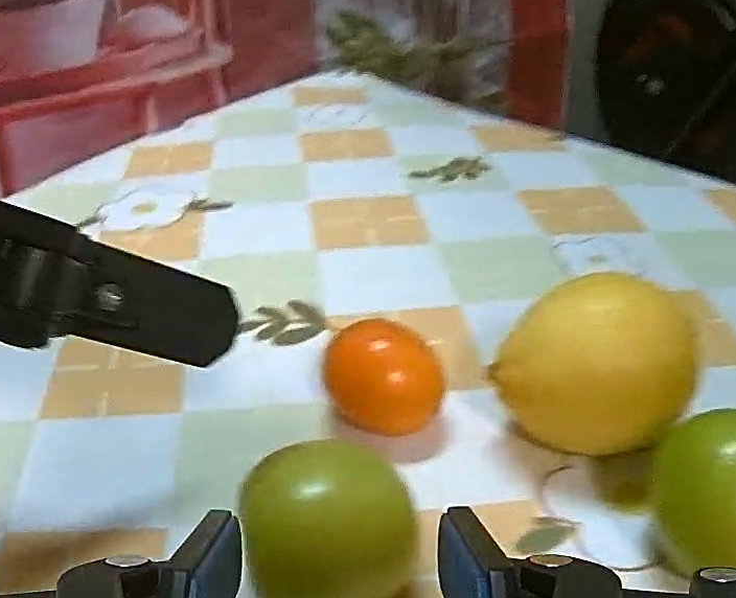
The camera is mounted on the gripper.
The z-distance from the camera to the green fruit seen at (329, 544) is 0.172 metres.
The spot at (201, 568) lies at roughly 0.107 metres from the camera.
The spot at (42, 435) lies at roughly 0.259 metres from the camera.
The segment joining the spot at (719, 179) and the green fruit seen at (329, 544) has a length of 1.184 metres.
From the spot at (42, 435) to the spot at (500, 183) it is 0.272 metres.
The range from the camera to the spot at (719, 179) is 1.173 metres.
